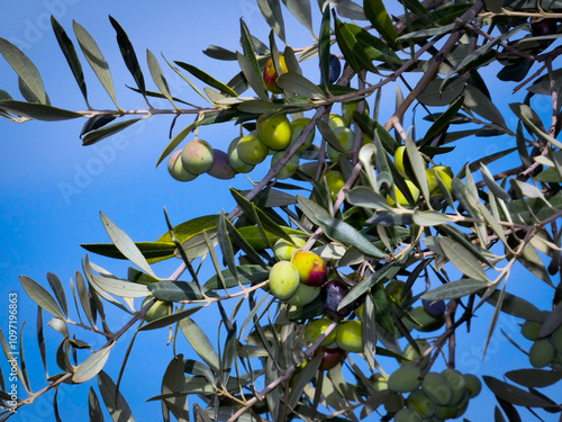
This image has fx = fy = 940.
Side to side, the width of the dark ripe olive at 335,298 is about 1.5cm.
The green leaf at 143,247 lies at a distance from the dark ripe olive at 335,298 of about 11.3cm.
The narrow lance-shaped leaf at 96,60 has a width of 0.9cm.
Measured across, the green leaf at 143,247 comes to 1.0cm.
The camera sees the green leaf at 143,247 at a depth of 52.9cm.
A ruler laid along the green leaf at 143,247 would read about 5.3cm.
